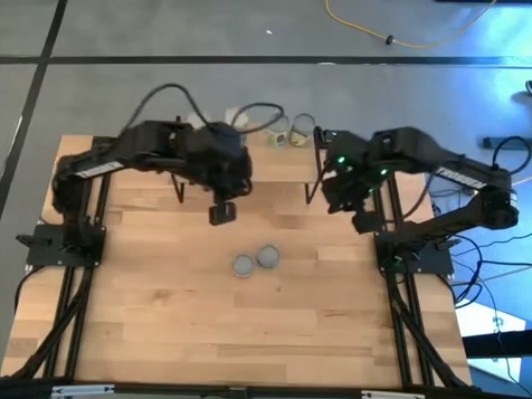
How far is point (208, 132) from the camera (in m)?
0.544
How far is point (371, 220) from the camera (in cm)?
72.3
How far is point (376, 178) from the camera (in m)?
0.687
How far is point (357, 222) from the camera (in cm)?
72.2
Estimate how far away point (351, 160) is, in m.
0.666
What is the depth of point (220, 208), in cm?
65.8
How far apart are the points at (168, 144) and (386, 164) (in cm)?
37.9
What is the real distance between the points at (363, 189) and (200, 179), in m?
0.327
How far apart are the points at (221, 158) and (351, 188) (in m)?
0.295
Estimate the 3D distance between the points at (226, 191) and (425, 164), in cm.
35.2
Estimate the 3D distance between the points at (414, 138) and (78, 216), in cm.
68.9
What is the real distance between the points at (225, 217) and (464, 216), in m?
0.516
